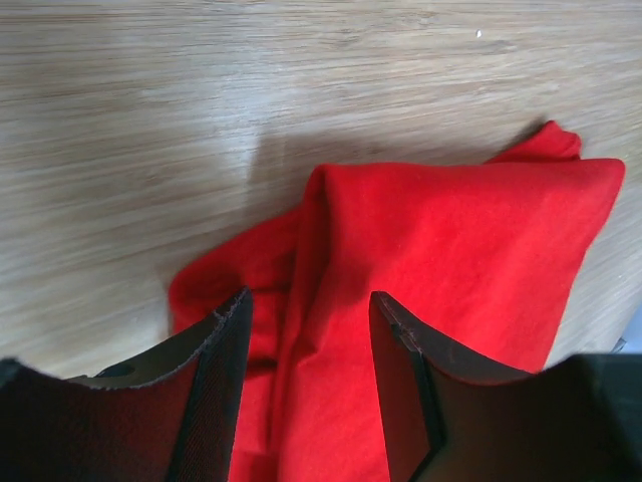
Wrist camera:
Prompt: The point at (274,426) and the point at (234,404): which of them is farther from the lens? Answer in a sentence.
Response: Checking the point at (274,426) against the point at (234,404), the farther from the camera turns out to be the point at (274,426).

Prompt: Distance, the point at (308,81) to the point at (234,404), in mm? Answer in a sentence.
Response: Taking depth into account, the point at (308,81) and the point at (234,404) are 103 mm apart.

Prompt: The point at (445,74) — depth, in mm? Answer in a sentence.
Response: From where the picture was taken, the point at (445,74) is about 162 mm away.

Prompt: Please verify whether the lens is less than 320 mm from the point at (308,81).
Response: Yes

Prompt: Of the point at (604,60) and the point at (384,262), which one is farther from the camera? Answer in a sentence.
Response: Between the point at (384,262) and the point at (604,60), the object deeper in the scene is the point at (604,60).

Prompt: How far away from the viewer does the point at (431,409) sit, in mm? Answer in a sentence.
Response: Seen from the camera, the point at (431,409) lies at a depth of 69 mm.

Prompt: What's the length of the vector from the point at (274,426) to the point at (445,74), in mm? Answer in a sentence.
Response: The point at (445,74) lies at a distance from the point at (274,426) of about 168 mm.

